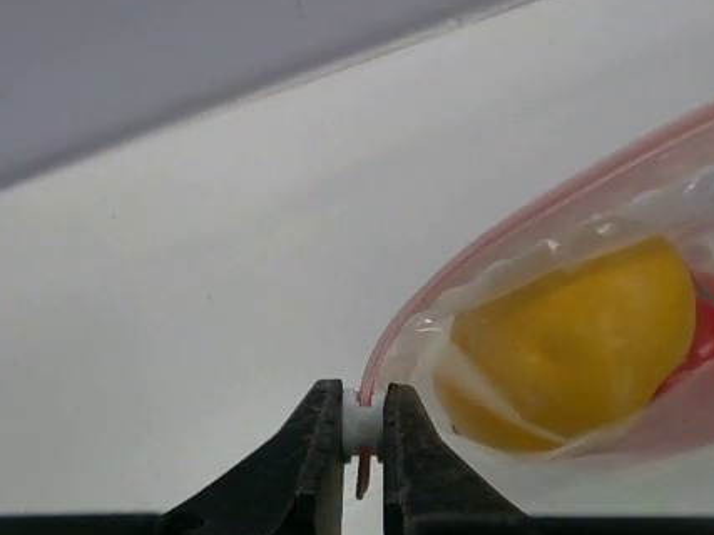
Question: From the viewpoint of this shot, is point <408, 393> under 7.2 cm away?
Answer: No

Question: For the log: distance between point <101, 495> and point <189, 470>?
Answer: 6.4 cm

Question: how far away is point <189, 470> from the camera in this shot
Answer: 44.2 cm

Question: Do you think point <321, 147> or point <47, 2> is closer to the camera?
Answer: Point <47, 2>

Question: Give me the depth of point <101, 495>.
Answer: 44.4 cm

